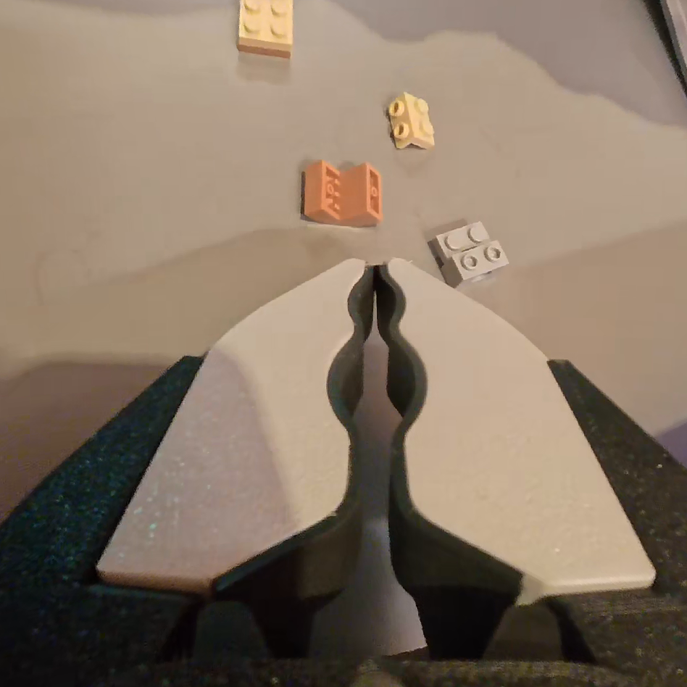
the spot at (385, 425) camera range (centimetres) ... 15.5
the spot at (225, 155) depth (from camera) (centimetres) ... 16.8
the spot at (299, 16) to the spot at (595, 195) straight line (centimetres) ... 11.5
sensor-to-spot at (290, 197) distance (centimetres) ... 16.8
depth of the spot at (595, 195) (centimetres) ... 18.8
